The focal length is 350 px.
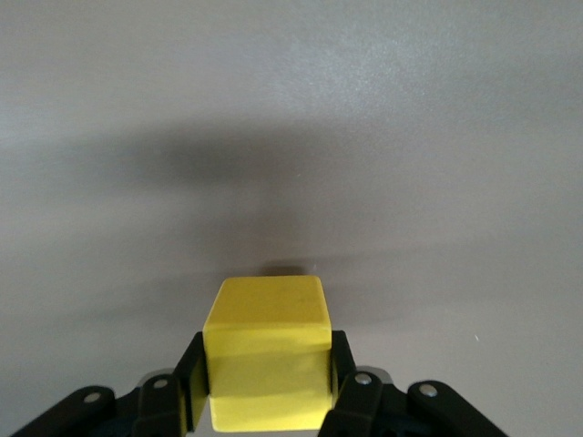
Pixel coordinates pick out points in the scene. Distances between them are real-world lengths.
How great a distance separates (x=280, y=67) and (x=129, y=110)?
76mm

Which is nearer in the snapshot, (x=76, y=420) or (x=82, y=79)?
(x=76, y=420)

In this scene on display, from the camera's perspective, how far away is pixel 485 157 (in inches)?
7.10

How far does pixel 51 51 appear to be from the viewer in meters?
0.164

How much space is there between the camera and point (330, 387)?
0.442ft

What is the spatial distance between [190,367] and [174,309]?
3.22 inches

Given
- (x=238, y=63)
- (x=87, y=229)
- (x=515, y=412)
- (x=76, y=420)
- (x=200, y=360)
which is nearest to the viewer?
(x=76, y=420)

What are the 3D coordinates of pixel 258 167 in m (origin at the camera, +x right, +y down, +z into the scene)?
(-0.018, -0.027, 0.180)

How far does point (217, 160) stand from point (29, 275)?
0.126 m

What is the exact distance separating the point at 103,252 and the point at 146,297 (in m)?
0.034

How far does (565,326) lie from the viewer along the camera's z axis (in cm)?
20.8

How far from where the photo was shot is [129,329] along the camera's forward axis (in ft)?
0.673

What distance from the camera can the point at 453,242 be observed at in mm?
193

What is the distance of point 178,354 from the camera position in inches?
8.28

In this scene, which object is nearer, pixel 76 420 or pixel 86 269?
pixel 76 420

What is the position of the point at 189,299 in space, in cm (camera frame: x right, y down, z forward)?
(-5.9, 4.5, 20.0)

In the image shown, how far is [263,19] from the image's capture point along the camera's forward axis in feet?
0.530

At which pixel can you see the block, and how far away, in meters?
[265, 363], 0.132 meters
